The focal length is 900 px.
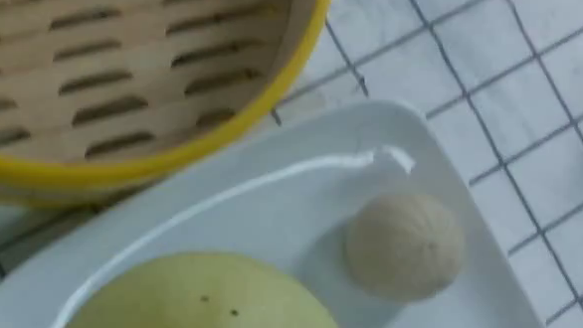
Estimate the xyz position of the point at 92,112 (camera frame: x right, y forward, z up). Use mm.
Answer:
(-79, 353, 21)

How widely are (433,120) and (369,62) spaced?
4.2 cm

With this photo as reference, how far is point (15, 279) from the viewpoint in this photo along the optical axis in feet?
1.07

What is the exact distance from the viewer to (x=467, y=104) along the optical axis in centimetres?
45.8

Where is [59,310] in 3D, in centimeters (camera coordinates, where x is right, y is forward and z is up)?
(-9.0, 34.0, -5.7)

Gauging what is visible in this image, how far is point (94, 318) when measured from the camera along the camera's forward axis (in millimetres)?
118

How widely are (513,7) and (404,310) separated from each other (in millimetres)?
170

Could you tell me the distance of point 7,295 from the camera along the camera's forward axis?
324mm

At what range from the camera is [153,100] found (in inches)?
14.22

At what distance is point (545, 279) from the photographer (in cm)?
45.5

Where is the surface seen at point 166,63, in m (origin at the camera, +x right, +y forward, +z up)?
(-0.051, 0.368, 0.041)

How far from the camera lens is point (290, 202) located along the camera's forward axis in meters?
0.40

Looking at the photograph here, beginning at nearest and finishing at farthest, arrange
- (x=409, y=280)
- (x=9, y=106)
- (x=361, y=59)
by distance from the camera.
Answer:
(x=9, y=106) < (x=409, y=280) < (x=361, y=59)

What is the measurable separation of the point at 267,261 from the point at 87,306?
27.3 centimetres

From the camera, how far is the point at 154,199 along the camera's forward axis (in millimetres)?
362

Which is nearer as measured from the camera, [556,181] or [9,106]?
[9,106]

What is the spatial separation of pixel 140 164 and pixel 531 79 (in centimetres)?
23.7

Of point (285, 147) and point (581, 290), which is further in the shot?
point (581, 290)

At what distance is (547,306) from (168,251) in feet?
0.64

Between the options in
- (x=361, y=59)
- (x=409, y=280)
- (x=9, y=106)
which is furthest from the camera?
(x=361, y=59)

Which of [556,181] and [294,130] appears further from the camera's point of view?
[556,181]

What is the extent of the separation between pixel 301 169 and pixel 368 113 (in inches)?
1.48

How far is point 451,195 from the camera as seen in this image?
42.2 cm
